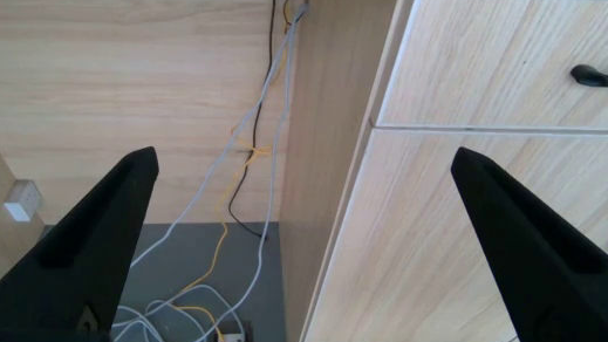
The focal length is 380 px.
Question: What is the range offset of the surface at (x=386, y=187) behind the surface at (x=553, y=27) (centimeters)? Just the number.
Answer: 12.3

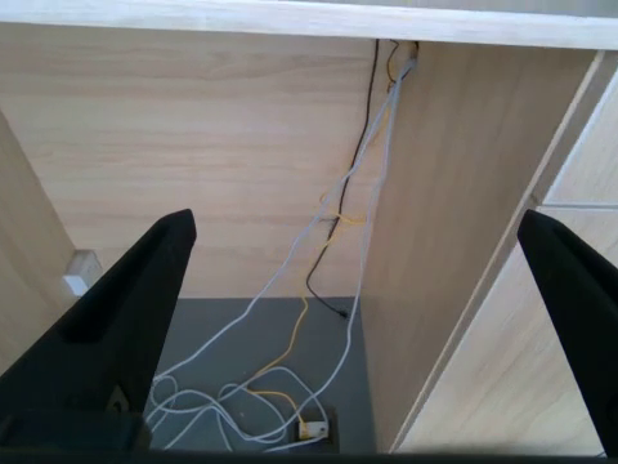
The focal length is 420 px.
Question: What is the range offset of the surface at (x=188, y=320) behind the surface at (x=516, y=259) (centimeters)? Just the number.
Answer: 79.9

